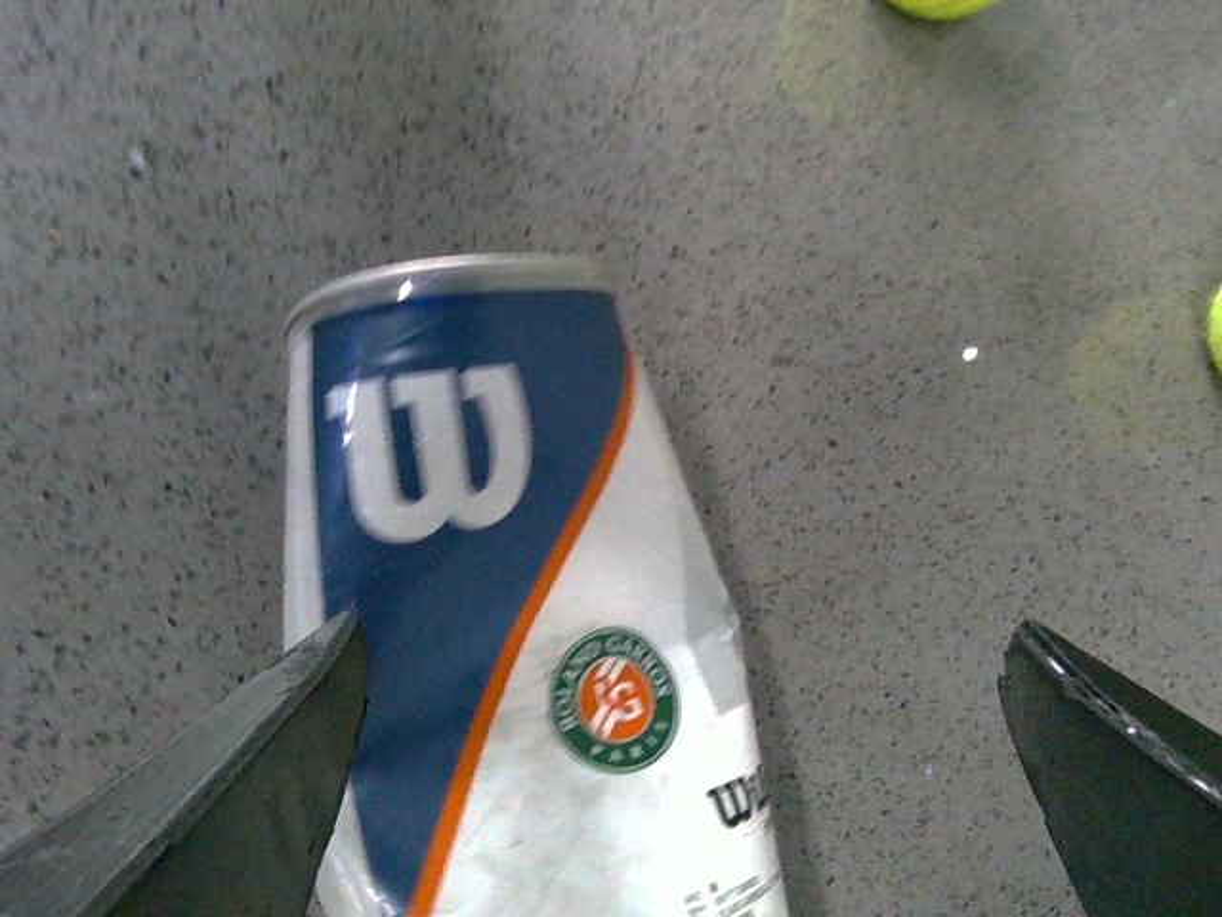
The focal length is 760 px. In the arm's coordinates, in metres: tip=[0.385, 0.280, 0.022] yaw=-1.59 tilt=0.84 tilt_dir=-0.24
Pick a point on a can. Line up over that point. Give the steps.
Can: at (478, 572)
Spot straight below the gripper: (587, 655)
Offset right in the image: about -0.022 m
Offset up in the image: about 0.014 m
Image right, in the arm's axes = (cos(yaw), sin(yaw)) = (cos(-1.59), sin(-1.59)) = (-0.019, -1.000)
Image up, in the arm's axes = (-sin(yaw), cos(yaw)) = (1.000, -0.019)
Move = offset right * image right + offset up * image up = -0.022 * (-0.019, -1.000) + 0.014 * (1.000, -0.019) = (0.014, 0.022) m
Target = tip + move = (0.385, 0.280) + (0.014, 0.022) = (0.399, 0.302) m
Length of the move = sqrt(0.014^2 + 0.022^2) = 0.026 m
Lined up before moving (within 0.02 m)? 0.026 >= 0.02, so no
